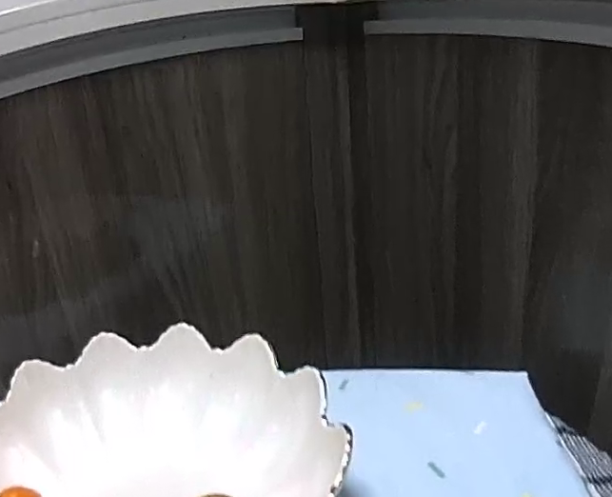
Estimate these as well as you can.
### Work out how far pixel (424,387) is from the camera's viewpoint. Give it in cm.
43.4

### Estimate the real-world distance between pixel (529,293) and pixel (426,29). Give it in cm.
24.9

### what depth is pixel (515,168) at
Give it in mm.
438

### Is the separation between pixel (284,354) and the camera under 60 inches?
yes

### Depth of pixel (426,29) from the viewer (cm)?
49.1

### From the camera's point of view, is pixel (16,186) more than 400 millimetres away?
yes

